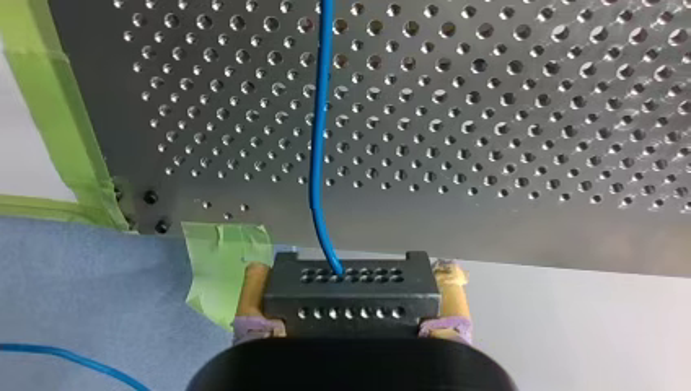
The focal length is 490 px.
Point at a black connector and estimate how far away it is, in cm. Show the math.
Location: (346, 289)
Edges: (264, 294), (439, 294)
Size in pixels = 439 - 264 = 175 px
Real size ≈ 3.9 cm
Distance from the camera = focal length × real size / size in pixels = 490 × 3.9 / 175 = 10.9 cm
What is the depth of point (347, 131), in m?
0.320
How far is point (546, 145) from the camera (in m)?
0.311
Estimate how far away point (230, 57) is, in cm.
29.9
